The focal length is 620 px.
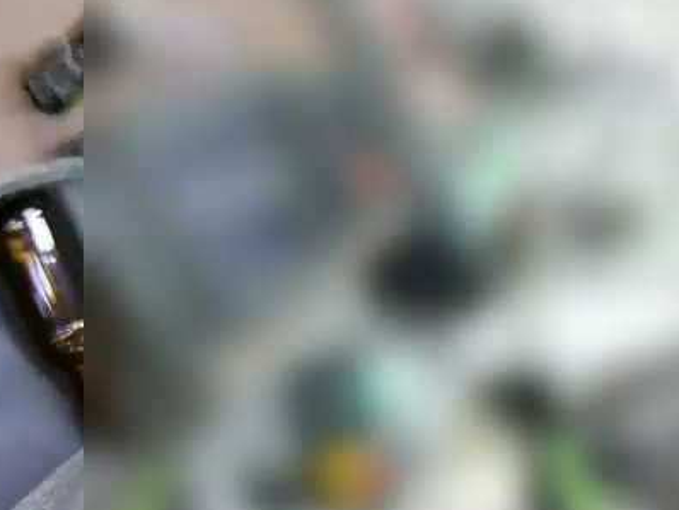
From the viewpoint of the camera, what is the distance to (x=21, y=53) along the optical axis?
0.48m

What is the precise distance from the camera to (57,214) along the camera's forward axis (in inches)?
16.11

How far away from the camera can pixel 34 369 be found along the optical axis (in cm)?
39.9

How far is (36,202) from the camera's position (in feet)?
1.29

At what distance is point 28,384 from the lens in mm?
390

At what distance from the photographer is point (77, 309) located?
0.40 metres

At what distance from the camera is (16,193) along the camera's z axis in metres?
0.38
